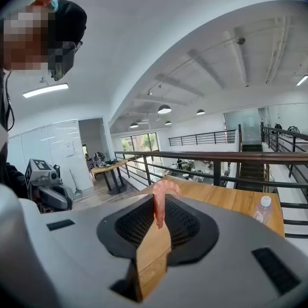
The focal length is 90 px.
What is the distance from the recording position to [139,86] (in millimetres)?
1023

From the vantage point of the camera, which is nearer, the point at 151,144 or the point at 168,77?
the point at 168,77

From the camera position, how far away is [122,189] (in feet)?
6.30

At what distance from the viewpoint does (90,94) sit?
1.99 m

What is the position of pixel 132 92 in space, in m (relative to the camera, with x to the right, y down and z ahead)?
(-0.309, -0.874, 1.146)

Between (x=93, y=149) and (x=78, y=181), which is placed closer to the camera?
(x=78, y=181)

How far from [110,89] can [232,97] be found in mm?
4855

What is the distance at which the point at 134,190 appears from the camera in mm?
1826

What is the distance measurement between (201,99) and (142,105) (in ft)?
10.24

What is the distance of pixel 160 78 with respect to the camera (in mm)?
2417

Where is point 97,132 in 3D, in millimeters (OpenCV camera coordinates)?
(-2891, -1080, 4270)

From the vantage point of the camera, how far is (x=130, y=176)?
7.637 ft

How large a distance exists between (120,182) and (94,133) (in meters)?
3.40

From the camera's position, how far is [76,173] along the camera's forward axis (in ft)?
6.57

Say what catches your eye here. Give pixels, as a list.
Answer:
- clear bottle [261, 209]
- pink shrimp [160, 201]

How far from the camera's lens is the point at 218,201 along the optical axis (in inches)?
17.12

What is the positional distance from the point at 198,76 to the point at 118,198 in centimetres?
424.1

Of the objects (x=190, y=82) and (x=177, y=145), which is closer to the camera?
(x=190, y=82)
